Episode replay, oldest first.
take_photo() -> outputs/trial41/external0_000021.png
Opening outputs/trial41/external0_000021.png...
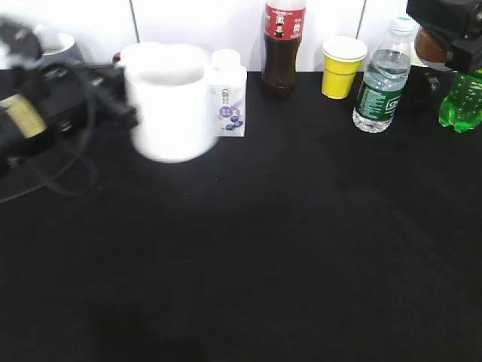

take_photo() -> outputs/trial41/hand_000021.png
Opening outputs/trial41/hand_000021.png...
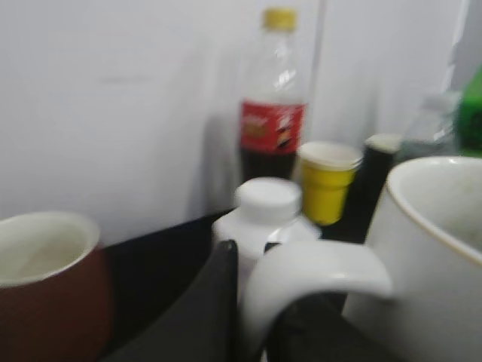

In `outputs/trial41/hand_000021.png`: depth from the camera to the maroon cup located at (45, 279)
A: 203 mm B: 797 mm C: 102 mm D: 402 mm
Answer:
A: 203 mm
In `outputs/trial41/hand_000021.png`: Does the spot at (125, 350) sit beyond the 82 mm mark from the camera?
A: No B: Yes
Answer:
A: No
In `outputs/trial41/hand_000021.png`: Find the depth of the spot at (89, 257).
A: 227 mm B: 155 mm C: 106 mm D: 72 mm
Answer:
A: 227 mm
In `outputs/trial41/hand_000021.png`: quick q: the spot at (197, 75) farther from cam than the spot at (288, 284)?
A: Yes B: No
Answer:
A: Yes
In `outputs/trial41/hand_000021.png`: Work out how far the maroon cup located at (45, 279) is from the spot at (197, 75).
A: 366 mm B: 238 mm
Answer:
B: 238 mm
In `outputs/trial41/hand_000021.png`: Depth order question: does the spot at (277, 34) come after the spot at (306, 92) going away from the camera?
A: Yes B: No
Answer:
B: No
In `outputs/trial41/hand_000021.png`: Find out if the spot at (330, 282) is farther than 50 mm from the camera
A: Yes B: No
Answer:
A: Yes
